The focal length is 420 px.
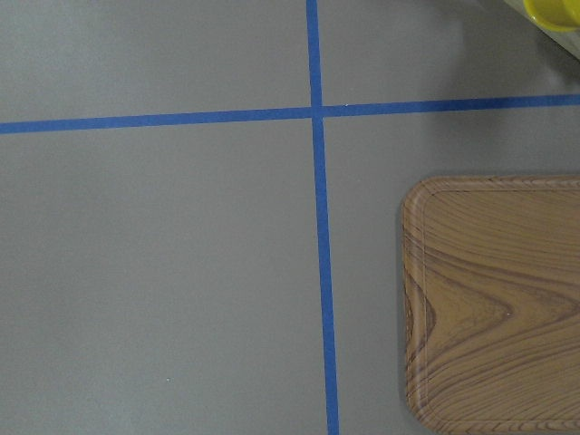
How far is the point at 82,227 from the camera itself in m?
0.374

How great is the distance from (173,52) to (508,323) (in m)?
0.372

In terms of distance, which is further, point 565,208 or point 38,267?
point 38,267

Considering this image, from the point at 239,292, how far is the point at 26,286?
7.51 inches

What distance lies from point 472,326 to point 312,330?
0.437 ft

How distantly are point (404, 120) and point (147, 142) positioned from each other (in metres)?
0.229

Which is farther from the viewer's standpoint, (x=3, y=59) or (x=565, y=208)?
(x=3, y=59)

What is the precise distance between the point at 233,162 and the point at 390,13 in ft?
0.634

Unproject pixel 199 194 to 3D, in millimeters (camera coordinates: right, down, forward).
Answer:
(-80, -22, 373)

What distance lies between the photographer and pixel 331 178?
1.216 feet

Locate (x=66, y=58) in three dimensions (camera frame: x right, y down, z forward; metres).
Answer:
(-0.202, -0.146, 0.379)

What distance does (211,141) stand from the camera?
0.374 m

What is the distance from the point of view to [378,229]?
1.206 feet

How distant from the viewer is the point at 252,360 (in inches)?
14.48

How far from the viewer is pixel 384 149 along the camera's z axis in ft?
1.215

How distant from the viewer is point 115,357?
371mm

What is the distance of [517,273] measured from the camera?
1.140 feet

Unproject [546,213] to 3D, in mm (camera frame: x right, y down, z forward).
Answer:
(214, -5, 349)

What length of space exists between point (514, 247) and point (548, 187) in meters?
0.059

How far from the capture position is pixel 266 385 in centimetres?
36.7
